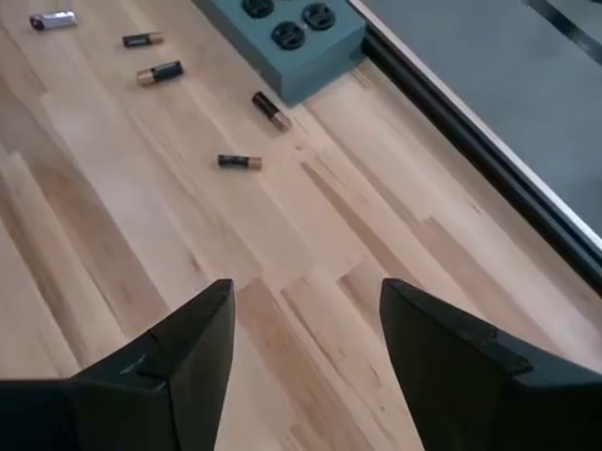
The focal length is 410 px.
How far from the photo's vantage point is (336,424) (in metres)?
0.336

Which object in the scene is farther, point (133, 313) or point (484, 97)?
point (484, 97)

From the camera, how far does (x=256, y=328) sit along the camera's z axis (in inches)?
13.99

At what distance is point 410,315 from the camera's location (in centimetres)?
8.8

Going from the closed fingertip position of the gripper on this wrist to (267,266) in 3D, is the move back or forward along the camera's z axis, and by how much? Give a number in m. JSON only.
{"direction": "forward", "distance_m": 0.264}

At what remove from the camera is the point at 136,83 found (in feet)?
1.405

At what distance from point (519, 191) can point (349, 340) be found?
0.710ft

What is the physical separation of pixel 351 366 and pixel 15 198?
0.357 meters

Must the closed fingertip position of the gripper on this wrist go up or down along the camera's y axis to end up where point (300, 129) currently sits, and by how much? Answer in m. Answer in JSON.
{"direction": "up", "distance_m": 0.118}

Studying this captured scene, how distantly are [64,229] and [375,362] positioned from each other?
31.2cm

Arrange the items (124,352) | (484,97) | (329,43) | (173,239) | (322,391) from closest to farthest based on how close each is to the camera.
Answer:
(124,352), (322,391), (173,239), (329,43), (484,97)

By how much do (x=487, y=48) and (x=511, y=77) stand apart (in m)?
0.150

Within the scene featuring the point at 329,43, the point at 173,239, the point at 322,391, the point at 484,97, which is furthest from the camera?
the point at 484,97

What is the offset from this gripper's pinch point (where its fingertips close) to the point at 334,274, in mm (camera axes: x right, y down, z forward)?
(26, 27, 266)

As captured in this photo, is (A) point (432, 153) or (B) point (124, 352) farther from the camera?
(A) point (432, 153)

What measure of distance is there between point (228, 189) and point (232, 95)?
0.109 metres

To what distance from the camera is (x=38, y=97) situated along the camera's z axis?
416 millimetres

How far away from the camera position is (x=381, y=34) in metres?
0.441

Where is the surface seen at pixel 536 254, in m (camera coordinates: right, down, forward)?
(0.219, 0.028, 0.392)

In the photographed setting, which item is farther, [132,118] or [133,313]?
[132,118]

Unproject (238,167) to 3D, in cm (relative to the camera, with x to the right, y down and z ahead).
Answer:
(-6.2, -5.8, 40.2)

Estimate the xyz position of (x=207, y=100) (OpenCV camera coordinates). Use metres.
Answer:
(-0.100, -0.133, 0.425)

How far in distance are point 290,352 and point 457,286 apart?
163 mm

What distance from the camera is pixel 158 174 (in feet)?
1.297

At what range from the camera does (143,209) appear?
1.256ft

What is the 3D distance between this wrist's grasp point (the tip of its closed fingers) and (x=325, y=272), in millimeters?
268

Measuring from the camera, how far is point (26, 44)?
43.7cm
